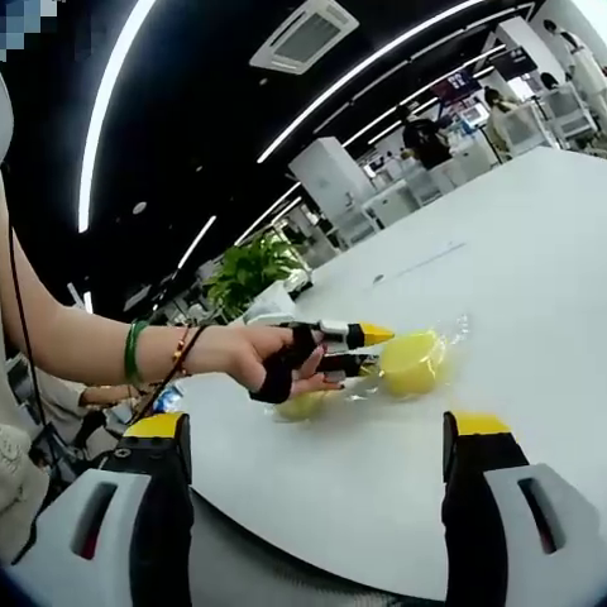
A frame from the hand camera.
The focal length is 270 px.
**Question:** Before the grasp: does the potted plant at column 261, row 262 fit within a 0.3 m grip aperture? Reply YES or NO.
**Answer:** YES

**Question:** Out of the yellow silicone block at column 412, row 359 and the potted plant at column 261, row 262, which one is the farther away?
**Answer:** The potted plant sits farther back.

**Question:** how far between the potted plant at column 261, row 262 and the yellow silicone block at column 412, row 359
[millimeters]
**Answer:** Best guess: 757 mm.

